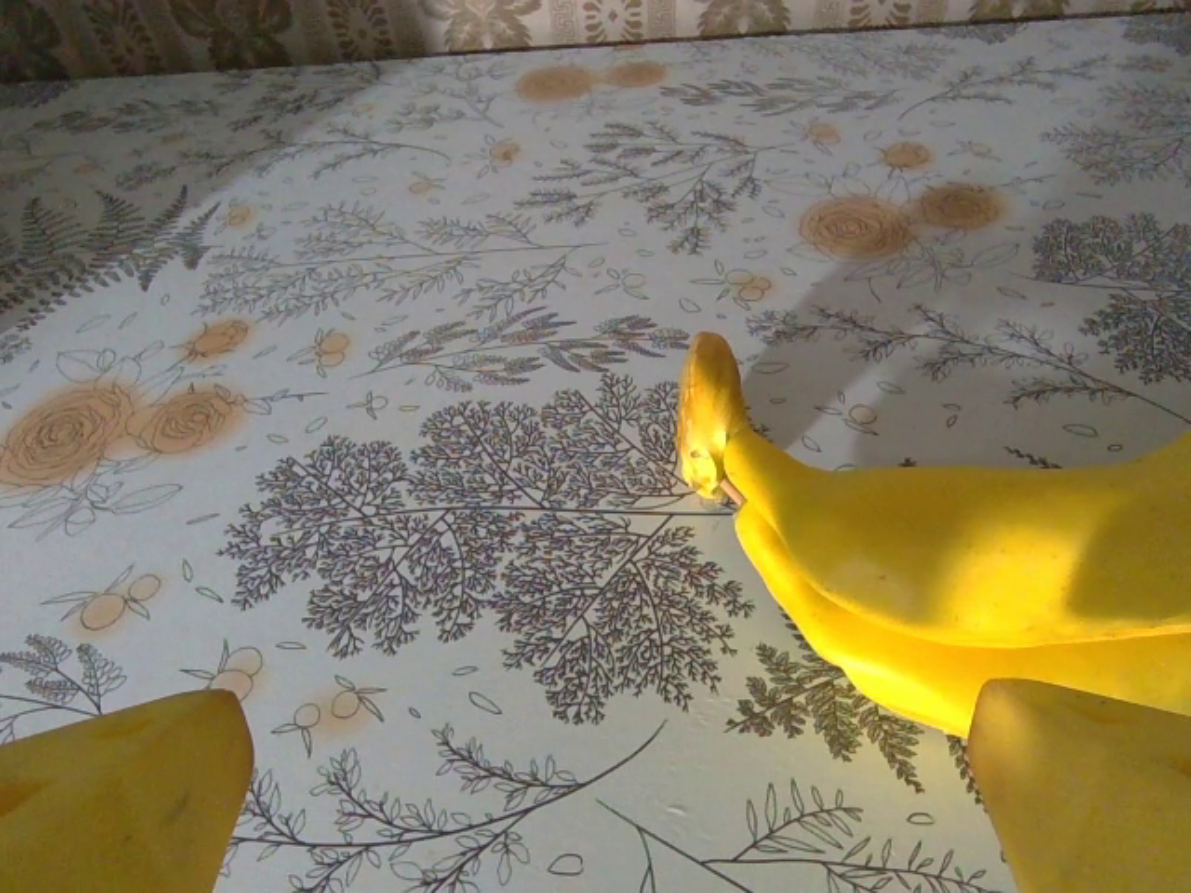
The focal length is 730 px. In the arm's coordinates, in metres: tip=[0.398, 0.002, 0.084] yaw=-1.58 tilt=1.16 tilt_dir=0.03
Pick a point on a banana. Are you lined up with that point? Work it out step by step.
Banana: pixel (931, 560)
Going straight down, the gripper lands at: (637, 851)
Offset right in the picture ≈ 0.055 m
Offset up in the picture ≈ 0.033 m
Picture right, in the arm's axes = (cos(yaw), sin(yaw)) = (cos(-1.58), sin(-1.58)) = (-0.009, -1.000)
Picture up, in the arm's axes = (-sin(yaw), cos(yaw)) = (1.000, -0.009)
Move = offset right * picture right + offset up * picture up = 0.055 * (-0.009, -1.000) + 0.033 * (1.000, -0.009) = (0.033, -0.055) m
New position = tip + move = (0.398, 0.002) + (0.033, -0.055) = (0.431, -0.053) m
Distance to move = sqrt(0.033^2 + (-0.055)^2) = 0.064 m
Lined up (within 0.02 m)? 0.064 >= 0.02, so no
